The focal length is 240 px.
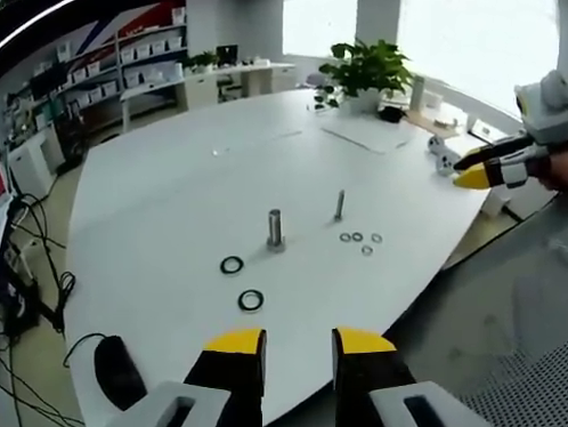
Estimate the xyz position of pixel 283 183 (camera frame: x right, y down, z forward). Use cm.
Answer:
(-0.1, -6.5, 52.0)

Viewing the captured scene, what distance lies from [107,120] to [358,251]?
17.491 feet

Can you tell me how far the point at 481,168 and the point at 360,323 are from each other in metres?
0.239

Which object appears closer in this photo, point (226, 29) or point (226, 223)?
point (226, 223)

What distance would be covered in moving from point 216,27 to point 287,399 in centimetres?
571.6

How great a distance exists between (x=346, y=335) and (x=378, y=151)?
66.6 cm

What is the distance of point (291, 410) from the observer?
0.649 ft

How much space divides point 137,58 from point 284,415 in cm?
547.7

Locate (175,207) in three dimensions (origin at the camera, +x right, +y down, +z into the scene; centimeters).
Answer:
(-22.5, -1.4, 46.4)

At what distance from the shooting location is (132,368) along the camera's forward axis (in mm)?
211

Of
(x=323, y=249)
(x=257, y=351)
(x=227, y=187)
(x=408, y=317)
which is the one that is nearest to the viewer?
(x=257, y=351)

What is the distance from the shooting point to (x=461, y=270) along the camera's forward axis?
0.300 metres

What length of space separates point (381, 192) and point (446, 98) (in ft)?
7.413

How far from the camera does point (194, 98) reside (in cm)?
258.3

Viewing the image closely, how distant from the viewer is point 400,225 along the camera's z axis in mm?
413

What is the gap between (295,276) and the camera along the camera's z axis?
1.099 ft

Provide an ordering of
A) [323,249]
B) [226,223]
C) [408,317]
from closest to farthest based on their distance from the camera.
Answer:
[408,317] < [323,249] < [226,223]

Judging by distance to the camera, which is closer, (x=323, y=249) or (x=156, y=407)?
(x=156, y=407)

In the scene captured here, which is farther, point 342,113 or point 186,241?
point 342,113

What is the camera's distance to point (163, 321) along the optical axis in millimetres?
275

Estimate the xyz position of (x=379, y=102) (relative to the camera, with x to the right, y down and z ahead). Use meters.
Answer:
(0.431, -0.517, 0.968)

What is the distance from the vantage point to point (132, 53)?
10.780 feet

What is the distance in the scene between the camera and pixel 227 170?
1.864 feet
